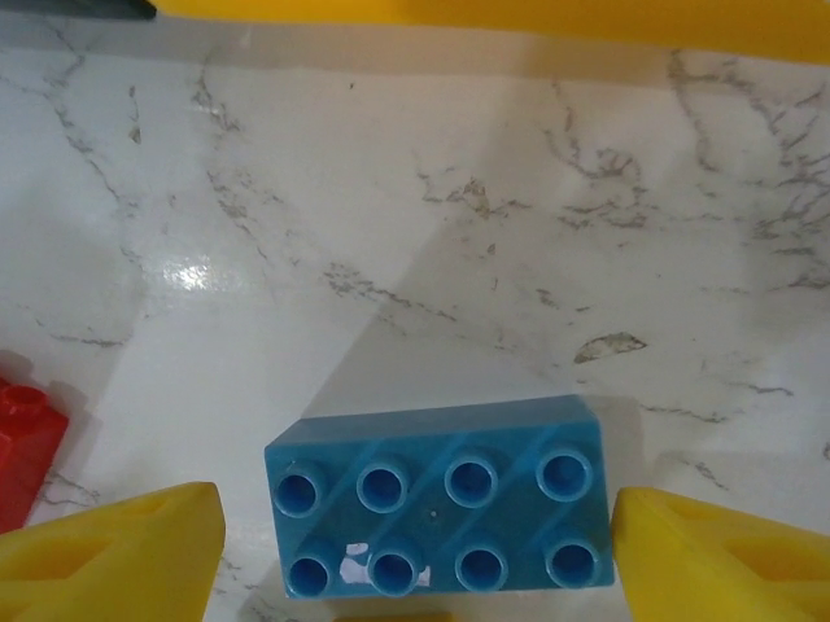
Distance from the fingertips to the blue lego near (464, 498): 1 centimeter.
